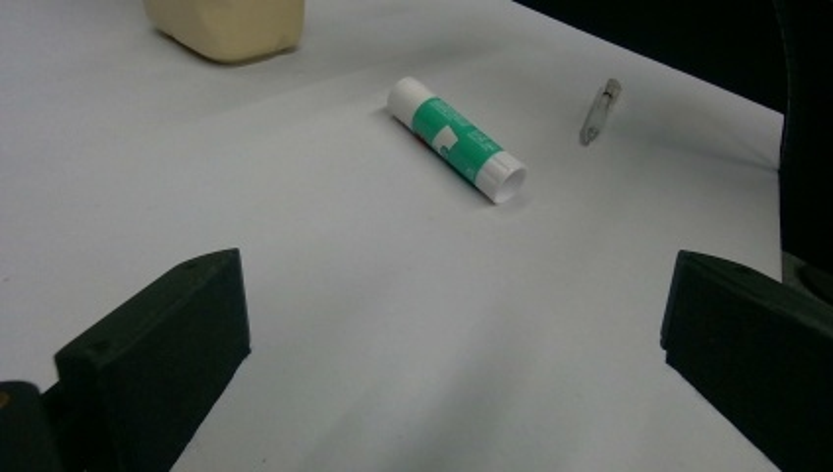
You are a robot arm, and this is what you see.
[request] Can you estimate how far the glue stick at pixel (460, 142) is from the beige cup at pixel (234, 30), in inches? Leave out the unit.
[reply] 6.1
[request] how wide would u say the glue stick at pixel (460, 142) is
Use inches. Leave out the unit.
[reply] 0.9
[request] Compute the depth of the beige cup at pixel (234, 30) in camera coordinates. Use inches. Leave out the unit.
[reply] 10.1
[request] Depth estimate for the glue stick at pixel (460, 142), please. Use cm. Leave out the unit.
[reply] 23.3
